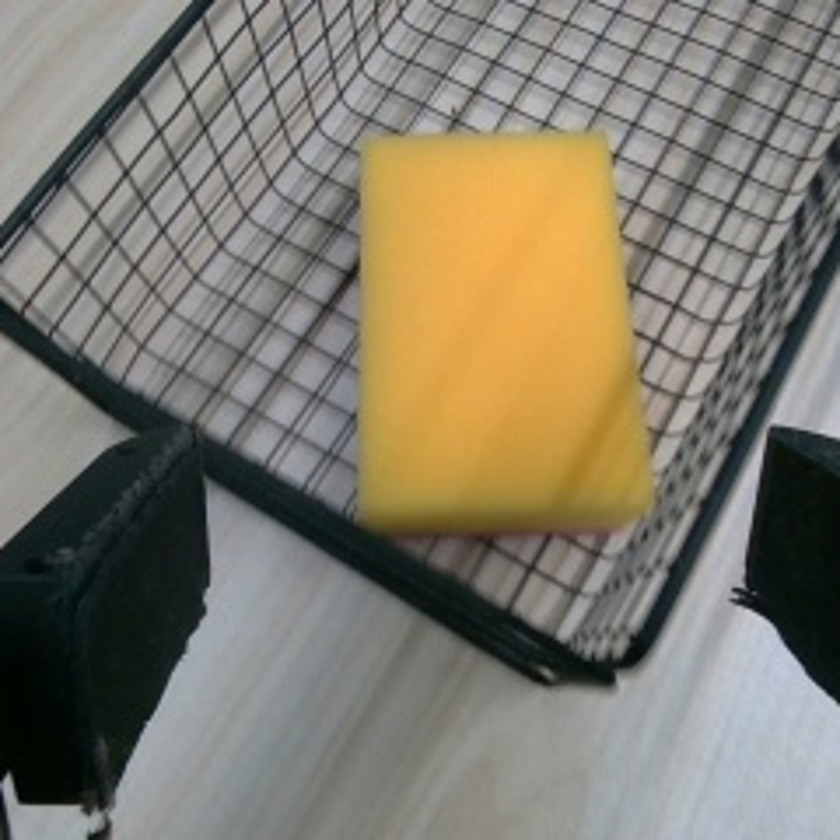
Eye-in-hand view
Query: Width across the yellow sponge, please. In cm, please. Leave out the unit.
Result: 6.6
